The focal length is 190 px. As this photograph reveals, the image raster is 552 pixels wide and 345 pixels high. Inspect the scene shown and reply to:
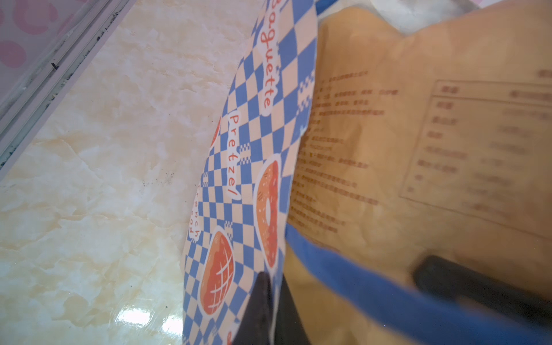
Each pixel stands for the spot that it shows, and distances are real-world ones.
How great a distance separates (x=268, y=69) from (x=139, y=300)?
1.019ft

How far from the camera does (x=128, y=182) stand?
0.903 feet

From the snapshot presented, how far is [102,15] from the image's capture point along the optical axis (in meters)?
0.327

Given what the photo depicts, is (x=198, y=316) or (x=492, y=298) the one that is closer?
(x=492, y=298)

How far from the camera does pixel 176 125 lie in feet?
1.017

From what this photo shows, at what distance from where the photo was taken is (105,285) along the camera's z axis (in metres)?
0.247

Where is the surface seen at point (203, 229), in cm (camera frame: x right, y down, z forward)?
(-6.6, 5.3, 19.1)

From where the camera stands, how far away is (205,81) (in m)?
0.339

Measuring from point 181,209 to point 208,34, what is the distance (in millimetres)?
299

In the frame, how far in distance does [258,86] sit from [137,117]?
0.875ft

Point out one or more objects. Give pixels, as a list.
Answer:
- blue cord (358,278)
- tan pouch (403,143)

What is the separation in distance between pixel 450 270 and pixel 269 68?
12.2 centimetres

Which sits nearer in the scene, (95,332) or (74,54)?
(95,332)

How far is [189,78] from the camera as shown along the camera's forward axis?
0.331 m

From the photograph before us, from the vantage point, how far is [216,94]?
34.1 cm

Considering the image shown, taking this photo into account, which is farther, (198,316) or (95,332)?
(95,332)

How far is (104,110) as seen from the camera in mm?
282

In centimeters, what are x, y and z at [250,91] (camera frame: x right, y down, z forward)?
(-1.3, -4.9, 12.4)
